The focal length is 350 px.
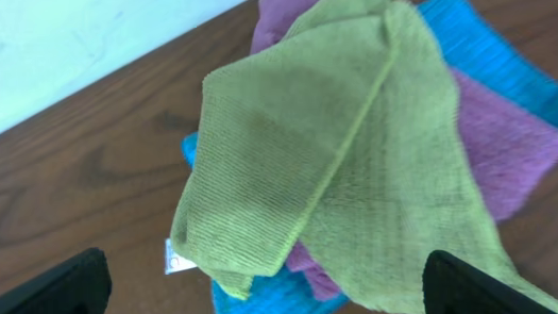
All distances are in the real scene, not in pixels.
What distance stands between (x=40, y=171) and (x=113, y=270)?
111mm

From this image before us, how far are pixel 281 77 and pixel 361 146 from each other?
5.7 cm

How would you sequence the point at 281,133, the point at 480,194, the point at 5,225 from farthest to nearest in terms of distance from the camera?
1. the point at 5,225
2. the point at 480,194
3. the point at 281,133

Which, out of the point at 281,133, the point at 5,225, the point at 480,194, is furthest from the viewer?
the point at 5,225

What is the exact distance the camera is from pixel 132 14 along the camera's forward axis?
0.287 m

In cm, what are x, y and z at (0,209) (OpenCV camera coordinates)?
(-23.1, 4.3, 27.2)

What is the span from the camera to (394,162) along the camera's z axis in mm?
186

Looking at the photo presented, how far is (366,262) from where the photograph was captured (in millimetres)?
175

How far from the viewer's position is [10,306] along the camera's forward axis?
6.2 centimetres

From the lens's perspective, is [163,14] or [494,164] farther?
[163,14]

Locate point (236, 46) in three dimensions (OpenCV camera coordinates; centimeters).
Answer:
(-3.6, -9.3, 28.7)

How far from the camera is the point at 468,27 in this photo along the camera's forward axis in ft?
0.801

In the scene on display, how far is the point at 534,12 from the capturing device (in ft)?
0.845

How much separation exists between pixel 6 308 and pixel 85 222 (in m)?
0.222

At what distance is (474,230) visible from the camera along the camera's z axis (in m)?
0.189

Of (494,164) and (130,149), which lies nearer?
(494,164)

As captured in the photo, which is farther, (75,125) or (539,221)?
(75,125)

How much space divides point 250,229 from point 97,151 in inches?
6.78

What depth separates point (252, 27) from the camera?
290 millimetres

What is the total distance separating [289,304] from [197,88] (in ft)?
0.582

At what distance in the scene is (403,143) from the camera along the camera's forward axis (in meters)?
0.190

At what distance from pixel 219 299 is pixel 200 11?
0.781 ft

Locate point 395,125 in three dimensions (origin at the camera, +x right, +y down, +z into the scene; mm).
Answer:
(64, -18, 191)
